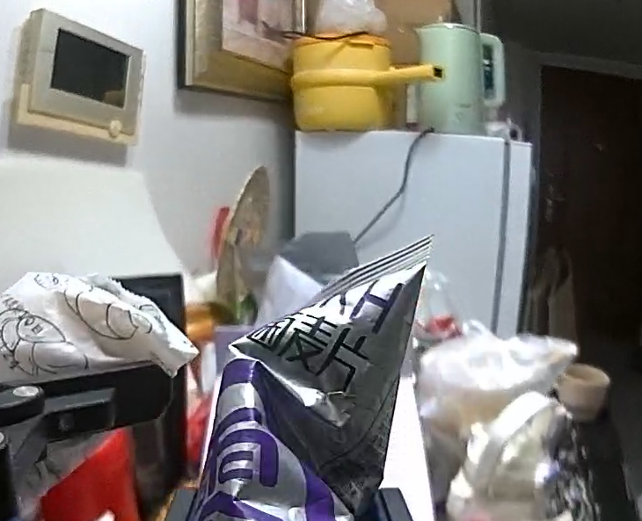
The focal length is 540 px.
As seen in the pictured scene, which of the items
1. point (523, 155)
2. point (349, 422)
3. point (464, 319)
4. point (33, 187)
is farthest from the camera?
point (464, 319)

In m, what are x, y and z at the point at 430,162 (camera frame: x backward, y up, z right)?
(-1.099, 0.206, 0.225)

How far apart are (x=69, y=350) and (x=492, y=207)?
1.037 m

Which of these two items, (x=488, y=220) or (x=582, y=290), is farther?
(x=582, y=290)

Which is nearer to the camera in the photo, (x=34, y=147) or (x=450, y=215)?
(x=34, y=147)

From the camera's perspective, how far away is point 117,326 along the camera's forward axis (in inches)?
5.75

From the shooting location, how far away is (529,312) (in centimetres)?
112.4

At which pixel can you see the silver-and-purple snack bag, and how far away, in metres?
(290,513), 0.082 metres

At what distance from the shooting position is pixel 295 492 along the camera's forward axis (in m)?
0.087

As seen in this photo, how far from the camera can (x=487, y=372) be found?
556mm

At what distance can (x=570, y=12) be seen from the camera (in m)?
2.475

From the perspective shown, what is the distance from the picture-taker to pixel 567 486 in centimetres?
61.9

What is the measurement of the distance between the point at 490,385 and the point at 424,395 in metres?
0.077

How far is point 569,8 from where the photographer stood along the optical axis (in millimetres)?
2390

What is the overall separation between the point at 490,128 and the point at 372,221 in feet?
1.121

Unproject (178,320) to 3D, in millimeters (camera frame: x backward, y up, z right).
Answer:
(-542, -60, -146)

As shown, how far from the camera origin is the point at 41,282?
14.8 cm

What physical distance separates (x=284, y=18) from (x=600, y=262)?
3.132 metres
